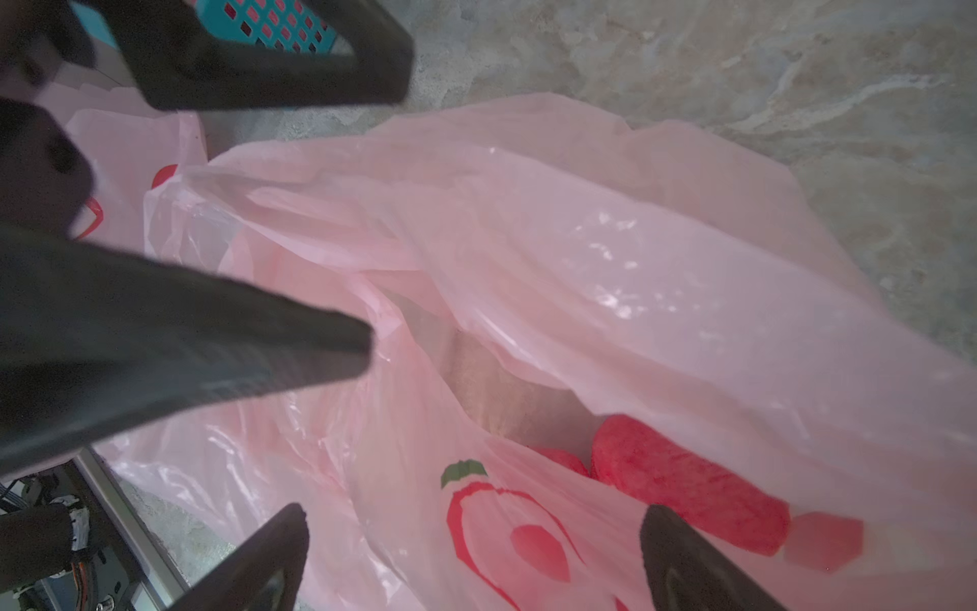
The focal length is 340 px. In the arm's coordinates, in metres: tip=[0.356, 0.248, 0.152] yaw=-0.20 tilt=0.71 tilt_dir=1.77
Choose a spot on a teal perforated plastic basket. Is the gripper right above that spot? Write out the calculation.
Teal perforated plastic basket: at (280, 24)
Where the gripper would land: (542, 445)
Gap right in the image ≈ -0.193 m
Gap up in the image ≈ 0.301 m
Image right, in the arm's axes = (cos(yaw), sin(yaw)) = (cos(-0.20), sin(-0.20)) = (0.980, -0.199)
Image up, in the arm's axes = (-sin(yaw), cos(yaw)) = (0.199, 0.980)
Move = gap right × image right + gap up × image up = -0.193 × (0.980, -0.199) + 0.301 × (0.199, 0.980) = (-0.129, 0.333) m
Target = tip + move = (0.356, 0.248) + (-0.129, 0.333) = (0.227, 0.581) m
Distance to move = √((-0.129)² + 0.333²) = 0.357 m
Lined up (within 0.02 m)? 0.357 ≥ 0.02, so no
